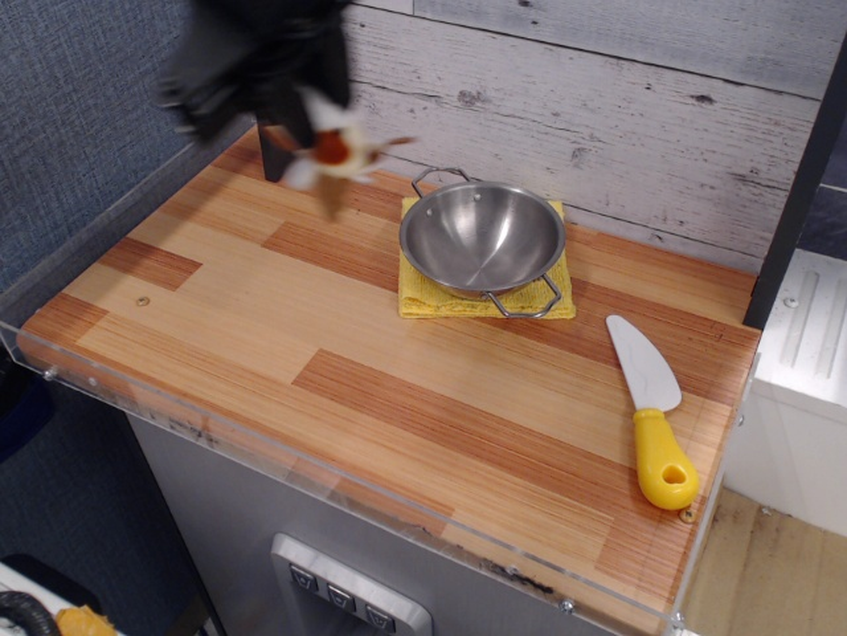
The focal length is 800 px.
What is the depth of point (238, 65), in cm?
29.3
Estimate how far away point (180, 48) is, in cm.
28.6
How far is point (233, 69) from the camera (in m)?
0.293
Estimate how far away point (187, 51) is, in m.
0.285
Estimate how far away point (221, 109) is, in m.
0.297
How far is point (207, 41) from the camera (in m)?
0.285
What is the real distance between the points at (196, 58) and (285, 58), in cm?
3.8
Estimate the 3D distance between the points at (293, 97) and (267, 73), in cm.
1.7
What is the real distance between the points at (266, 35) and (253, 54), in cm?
1.3
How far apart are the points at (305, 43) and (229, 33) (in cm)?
3.6
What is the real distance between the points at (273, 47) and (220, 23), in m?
0.023
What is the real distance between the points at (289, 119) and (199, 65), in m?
0.044
